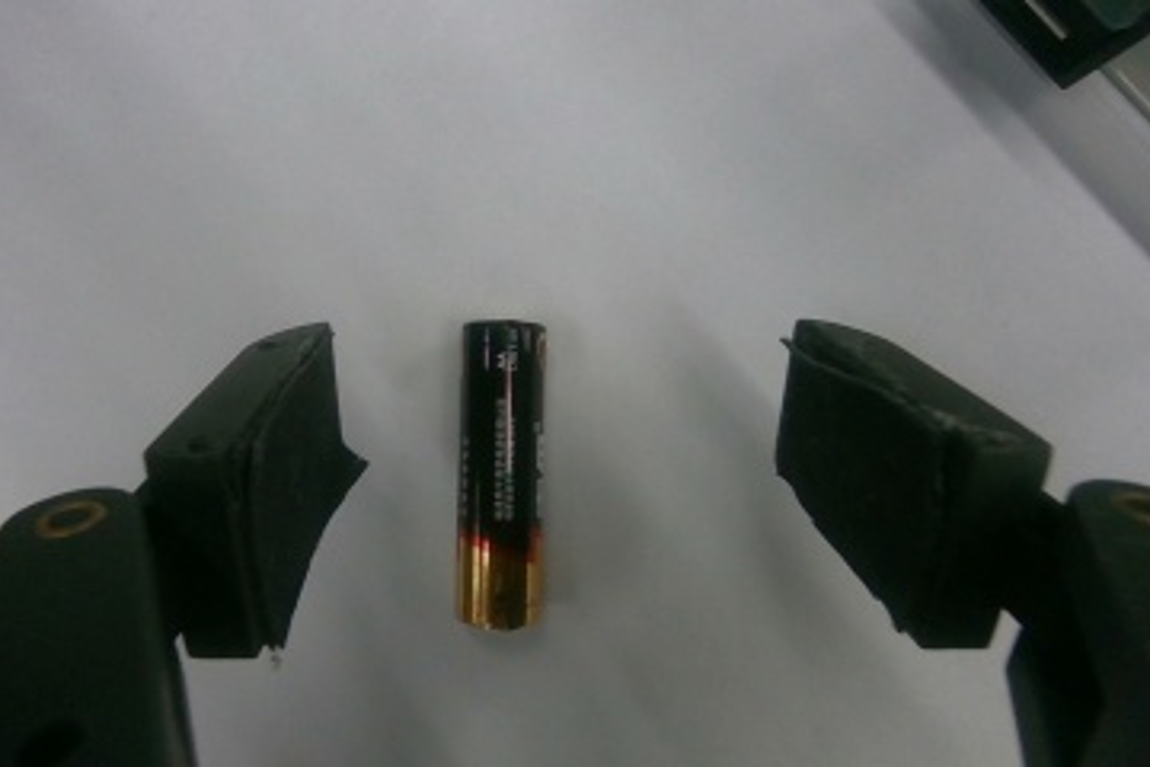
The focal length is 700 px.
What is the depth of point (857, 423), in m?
0.08
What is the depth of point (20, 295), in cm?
13.2
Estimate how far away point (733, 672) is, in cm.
11.9
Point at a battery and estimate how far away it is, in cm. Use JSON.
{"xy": [499, 551], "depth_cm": 11.1}
